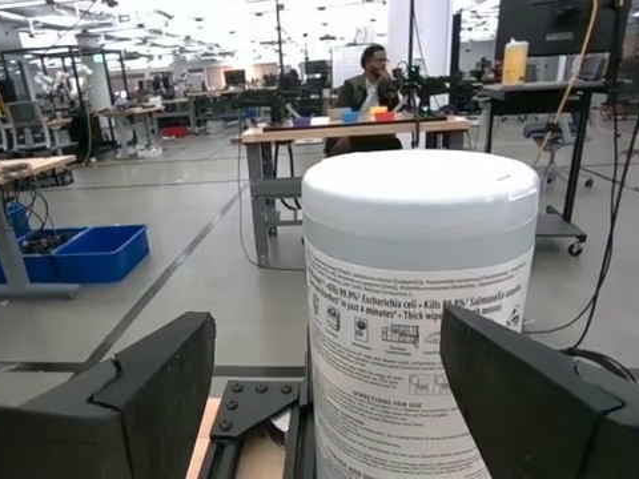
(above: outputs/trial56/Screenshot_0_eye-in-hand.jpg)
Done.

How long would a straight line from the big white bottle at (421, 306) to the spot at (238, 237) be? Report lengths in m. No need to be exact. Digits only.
2.9
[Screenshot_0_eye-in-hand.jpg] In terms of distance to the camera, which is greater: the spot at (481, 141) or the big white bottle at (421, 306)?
spot at (481, 141)
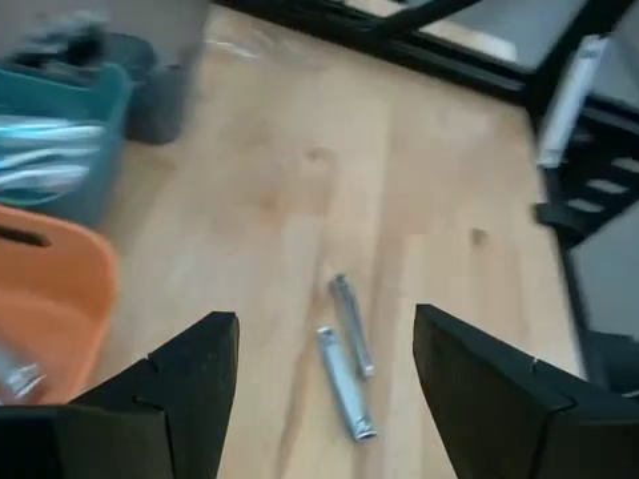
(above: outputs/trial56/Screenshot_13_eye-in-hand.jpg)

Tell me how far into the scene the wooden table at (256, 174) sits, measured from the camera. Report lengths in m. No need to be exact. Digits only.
0.4
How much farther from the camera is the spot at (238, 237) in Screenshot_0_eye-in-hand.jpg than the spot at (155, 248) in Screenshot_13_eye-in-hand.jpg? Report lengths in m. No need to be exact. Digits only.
2.7
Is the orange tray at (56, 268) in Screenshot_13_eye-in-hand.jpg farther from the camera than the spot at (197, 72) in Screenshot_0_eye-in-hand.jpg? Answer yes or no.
no
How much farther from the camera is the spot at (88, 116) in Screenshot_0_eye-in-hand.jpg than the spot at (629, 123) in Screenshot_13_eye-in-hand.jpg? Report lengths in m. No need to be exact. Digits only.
4.2
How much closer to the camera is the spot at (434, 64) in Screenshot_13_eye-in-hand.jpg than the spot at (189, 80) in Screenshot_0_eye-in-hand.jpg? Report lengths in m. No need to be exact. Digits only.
4.7
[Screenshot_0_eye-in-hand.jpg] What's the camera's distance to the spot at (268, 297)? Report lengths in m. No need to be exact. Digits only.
2.2
